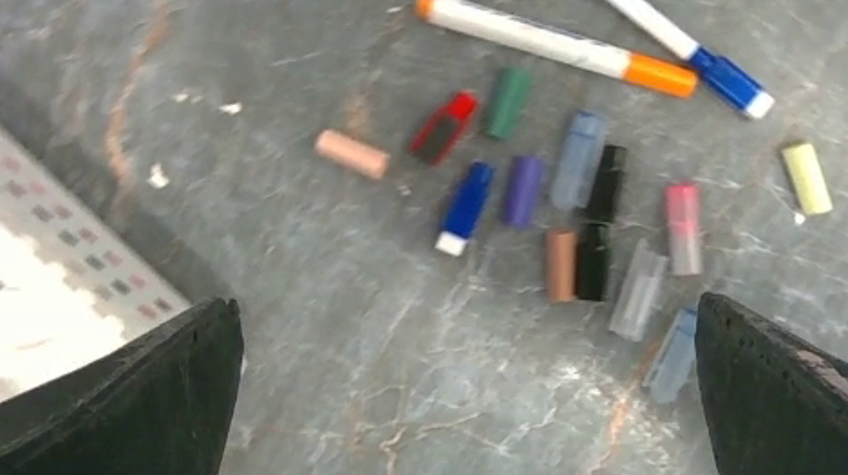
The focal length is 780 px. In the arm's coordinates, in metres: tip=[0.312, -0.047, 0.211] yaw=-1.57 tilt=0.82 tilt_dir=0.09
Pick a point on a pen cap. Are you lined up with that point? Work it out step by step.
Pen cap: at (646, 270)
Where the gripper would land if it went straight down: (508, 229)
Gap right in the picture ≈ 0.060 m
Gap up in the picture ≈ -0.017 m
Picture right, in the arm's axes = (cos(yaw), sin(yaw)) = (cos(-1.57), sin(-1.57)) = (0.001, -1.000)
Picture up, in the arm's axes = (-sin(yaw), cos(yaw)) = (1.000, 0.001)
Move = gap right × picture right + gap up × picture up = 0.060 × (0.001, -1.000) + (-0.017) × (1.000, 0.001) = (-0.017, -0.060) m
New position = tip + move = (0.312, -0.047) + (-0.017, -0.060) = (0.295, -0.107) m
Length of the move = √((-0.017)² + (-0.060)²) = 0.062 m
Lined up (within 0.02 m)? 0.062 ≥ 0.02, so no
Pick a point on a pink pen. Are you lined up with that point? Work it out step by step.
Pink pen: at (684, 219)
Where the gripper would land if it went straight down: (508, 229)
Gap right in the picture ≈ 0.076 m
Gap up in the picture ≈ 0.005 m
Picture right, in the arm's axes = (cos(yaw), sin(yaw)) = (cos(-1.57), sin(-1.57)) = (0.001, -1.000)
Picture up, in the arm's axes = (-sin(yaw), cos(yaw)) = (1.000, 0.001)
Move = gap right × picture right + gap up × picture up = 0.076 × (0.001, -1.000) + 0.005 × (1.000, 0.001) = (0.005, -0.076) m
New position = tip + move = (0.312, -0.047) + (0.005, -0.076) = (0.317, -0.123) m
Length of the move = √(0.005² + (-0.076)²) = 0.076 m
Lined up (within 0.02 m)? 0.076 ≥ 0.02, so no
